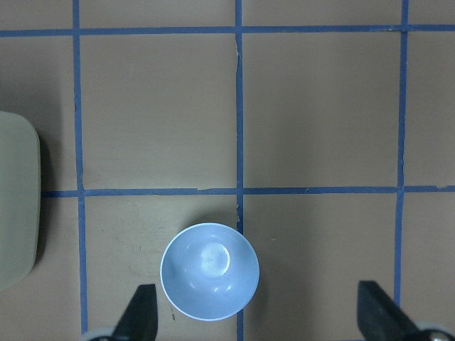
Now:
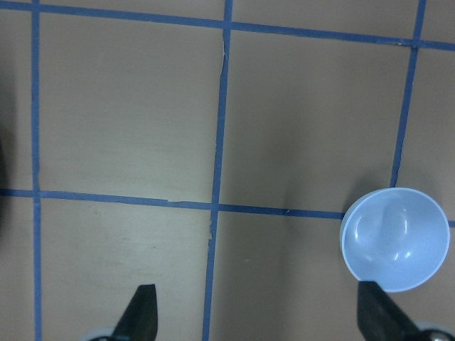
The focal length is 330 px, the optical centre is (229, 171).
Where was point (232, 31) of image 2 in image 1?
[243, 34]
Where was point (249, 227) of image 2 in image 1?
[273, 208]
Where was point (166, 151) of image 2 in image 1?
[192, 144]
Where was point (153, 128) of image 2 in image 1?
[180, 125]
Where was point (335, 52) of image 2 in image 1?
[333, 44]
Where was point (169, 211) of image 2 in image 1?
[199, 198]
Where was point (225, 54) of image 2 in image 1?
[238, 55]
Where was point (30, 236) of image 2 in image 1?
[76, 232]
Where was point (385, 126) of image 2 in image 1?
[387, 104]
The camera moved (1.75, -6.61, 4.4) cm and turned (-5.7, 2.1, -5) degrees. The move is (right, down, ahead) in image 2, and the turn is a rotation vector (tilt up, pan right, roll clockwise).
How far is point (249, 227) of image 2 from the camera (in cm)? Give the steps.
In image 1: (273, 208)
Lens distortion: small
Without the rotation = (273, 208) rotated by (5.7, -2.1, 5) degrees = (259, 178)
Disparity in y = 178 - 227 = -49 px
Pixels from centre = 178 - 171 = 7 px
Depth = (focal length * move down - pixels from centre * move ahead) / disparity = (330 * (-6.61) - 7 * 4.4) / (-49) = (-2181.3 - 30.8) / (-49) = -2212.1 / (-49) = 45.1 cm
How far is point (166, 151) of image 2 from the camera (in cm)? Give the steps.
In image 1: (192, 144)
Lens distortion: small
Without the rotation = (192, 144) rotated by (5.7, -2.1, 5) degrees = (183, 107)
Disparity in y = 107 - 151 = -44 px
Pixels from centre = 107 - 171 = -64 px
Depth = (focal length * move down - pixels from centre * move ahead) / disparity = (330 * (-6.61) - (-64) * 4.4) / (-44) = (-2181.3 - (-281.6)) / (-44) = -1899.7 / (-44) = 43.2 cm
